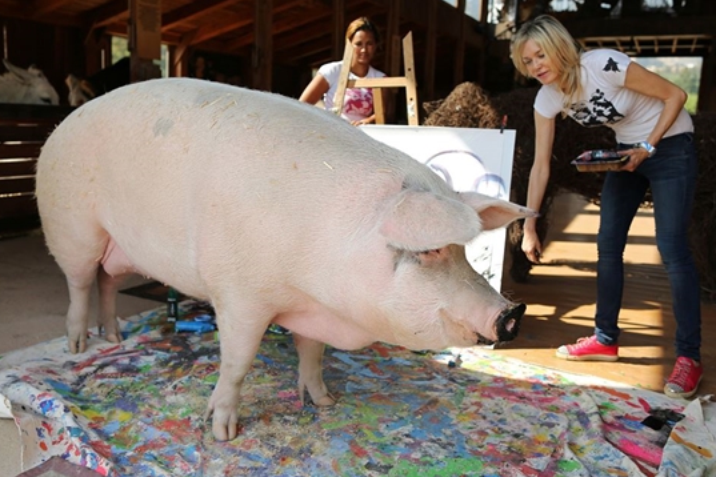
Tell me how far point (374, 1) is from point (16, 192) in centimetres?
661

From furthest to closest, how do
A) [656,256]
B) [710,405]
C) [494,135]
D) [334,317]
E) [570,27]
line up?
[570,27]
[656,256]
[494,135]
[710,405]
[334,317]

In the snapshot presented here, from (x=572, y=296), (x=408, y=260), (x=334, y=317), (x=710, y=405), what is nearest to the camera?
(x=408, y=260)

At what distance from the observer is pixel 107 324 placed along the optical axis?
2.96 metres

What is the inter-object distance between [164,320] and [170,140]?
148 cm

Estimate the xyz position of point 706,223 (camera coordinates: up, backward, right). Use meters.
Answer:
(0.09, -3.92, 2.09)

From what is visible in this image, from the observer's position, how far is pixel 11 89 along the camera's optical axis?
19.3ft

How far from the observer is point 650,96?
2.64 metres

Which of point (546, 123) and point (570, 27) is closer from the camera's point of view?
point (546, 123)

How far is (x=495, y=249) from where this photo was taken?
333cm

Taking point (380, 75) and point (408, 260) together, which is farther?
point (380, 75)

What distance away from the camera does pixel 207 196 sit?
78.2 inches

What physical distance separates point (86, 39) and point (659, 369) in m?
9.58

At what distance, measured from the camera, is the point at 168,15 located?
391 inches

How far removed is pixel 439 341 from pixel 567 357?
165cm

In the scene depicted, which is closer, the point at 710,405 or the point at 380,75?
the point at 710,405

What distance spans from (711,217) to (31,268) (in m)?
4.39

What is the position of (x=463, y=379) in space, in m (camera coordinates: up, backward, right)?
(-0.61, -2.80, 0.45)

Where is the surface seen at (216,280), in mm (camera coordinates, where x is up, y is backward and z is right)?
(-133, -2015, -449)

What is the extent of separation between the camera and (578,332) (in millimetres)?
3617

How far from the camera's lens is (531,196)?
2944 mm

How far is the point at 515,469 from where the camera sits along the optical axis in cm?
209

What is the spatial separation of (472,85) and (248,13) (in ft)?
25.5
